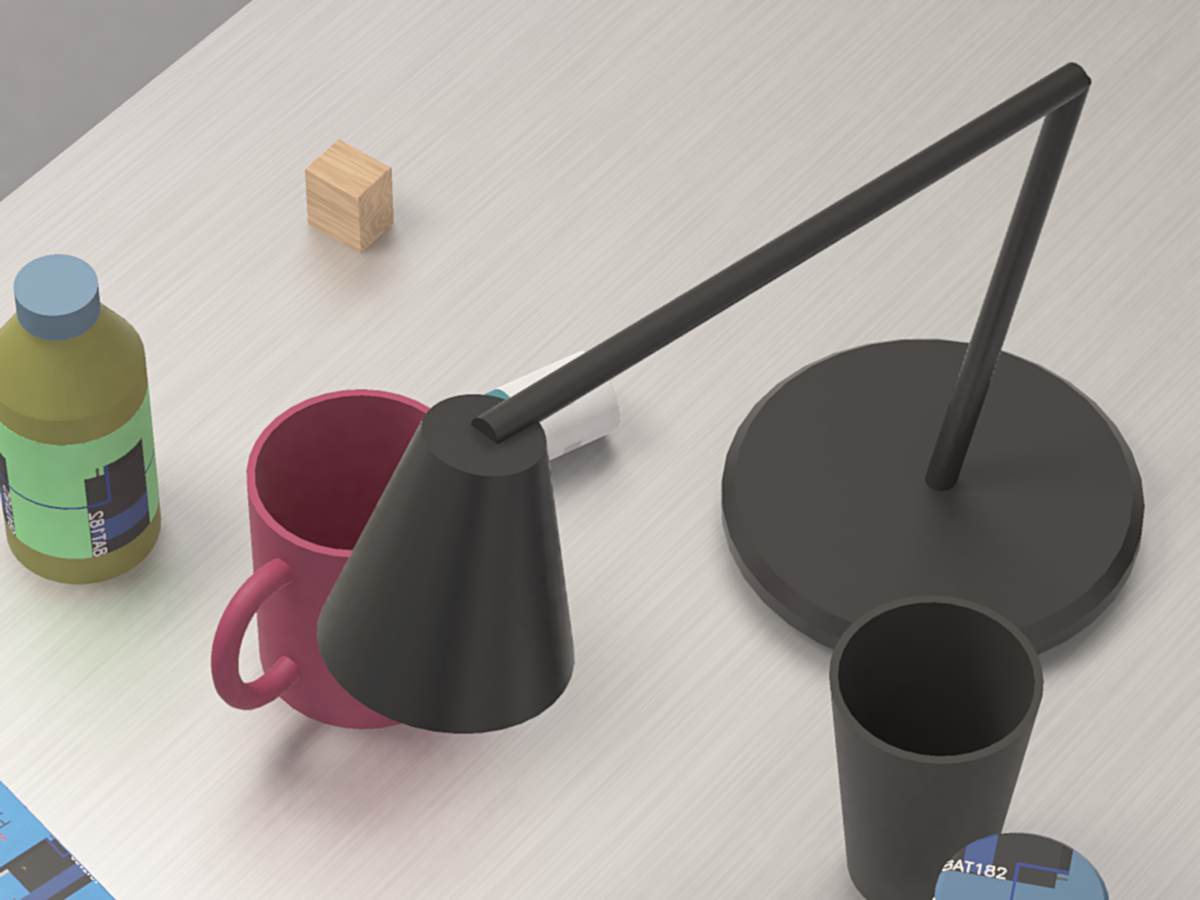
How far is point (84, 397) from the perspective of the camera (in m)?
1.671

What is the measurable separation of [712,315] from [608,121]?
1.251 feet

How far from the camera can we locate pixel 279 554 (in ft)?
5.377

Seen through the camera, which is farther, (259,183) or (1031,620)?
(259,183)

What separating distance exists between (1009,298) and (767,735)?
181 millimetres

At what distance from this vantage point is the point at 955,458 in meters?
1.742

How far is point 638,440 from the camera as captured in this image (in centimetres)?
179.0

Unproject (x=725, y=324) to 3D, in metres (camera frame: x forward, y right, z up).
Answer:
(1.830, 0.049, 0.049)

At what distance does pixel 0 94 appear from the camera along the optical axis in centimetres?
217.8

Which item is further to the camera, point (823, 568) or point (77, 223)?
point (77, 223)

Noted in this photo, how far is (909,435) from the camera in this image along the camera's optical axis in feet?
5.802

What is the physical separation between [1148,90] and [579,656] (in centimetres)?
37.8

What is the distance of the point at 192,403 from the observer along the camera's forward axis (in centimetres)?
180.0

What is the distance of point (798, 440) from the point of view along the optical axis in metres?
1.766

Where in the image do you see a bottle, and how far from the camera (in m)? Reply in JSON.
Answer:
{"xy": [74, 429], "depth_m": 1.676}

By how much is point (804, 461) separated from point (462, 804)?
0.195m

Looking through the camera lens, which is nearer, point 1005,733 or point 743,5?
point 1005,733

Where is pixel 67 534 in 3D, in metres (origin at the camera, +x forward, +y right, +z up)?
(1.719, -0.195, -0.031)

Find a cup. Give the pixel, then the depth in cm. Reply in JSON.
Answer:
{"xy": [930, 707], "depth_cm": 163.8}
